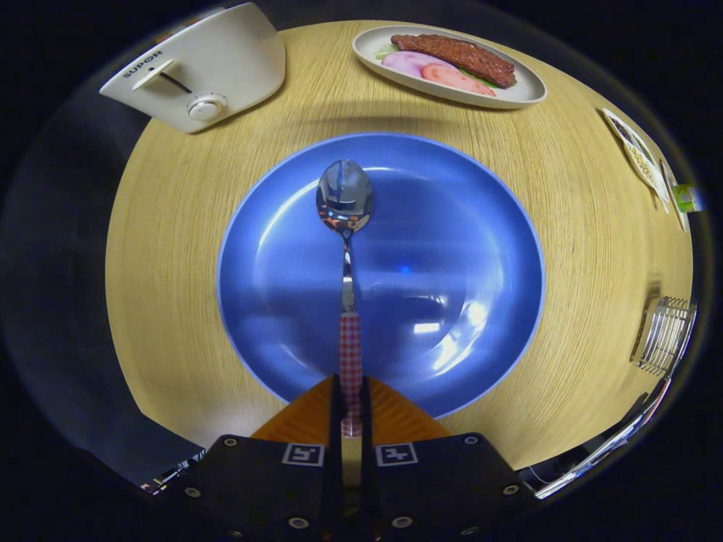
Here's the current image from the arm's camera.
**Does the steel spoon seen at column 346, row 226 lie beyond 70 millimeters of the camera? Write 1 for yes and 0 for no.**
1

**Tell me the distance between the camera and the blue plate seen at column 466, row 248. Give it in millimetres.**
152

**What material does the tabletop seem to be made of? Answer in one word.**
Wood

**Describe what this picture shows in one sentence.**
A gripper holds a spoon with a checkered handle over a blue plate on a wooden table, with a toaster, a plate of food and a wire rack around it.

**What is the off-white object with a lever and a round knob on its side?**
It is a toaster.

